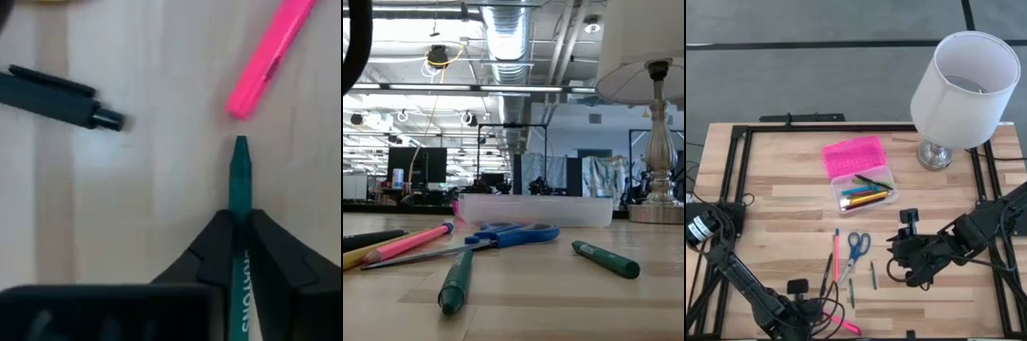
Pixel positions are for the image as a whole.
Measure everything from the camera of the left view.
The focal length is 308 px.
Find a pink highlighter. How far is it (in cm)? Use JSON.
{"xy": [269, 57], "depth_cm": 8.9}
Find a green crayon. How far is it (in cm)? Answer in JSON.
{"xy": [240, 170], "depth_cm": 9.5}
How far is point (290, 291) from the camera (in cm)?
5.9
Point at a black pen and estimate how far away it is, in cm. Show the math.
Position in the image: (42, 95)
Edges: (38, 114), (49, 75)
Apparent size = sqrt((49 - 38)^2 + (114 - 75)^2) = 41 px
Physical size ≈ 1.3 cm
Distance from the camera = focal length * physical size / apparent size = 308 * 1.3 / 41 = 9.8 cm
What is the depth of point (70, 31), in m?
0.095
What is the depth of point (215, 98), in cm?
9.6
